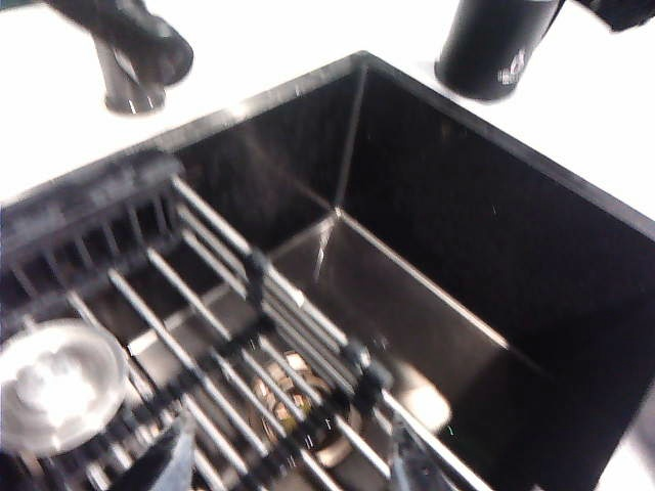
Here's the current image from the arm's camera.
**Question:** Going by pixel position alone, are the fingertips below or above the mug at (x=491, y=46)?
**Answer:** below

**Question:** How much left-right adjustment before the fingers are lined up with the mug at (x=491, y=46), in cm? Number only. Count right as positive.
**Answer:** 14.5

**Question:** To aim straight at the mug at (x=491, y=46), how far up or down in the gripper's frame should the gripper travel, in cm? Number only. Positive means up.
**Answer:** 3.4

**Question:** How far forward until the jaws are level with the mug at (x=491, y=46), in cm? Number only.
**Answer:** 39.0

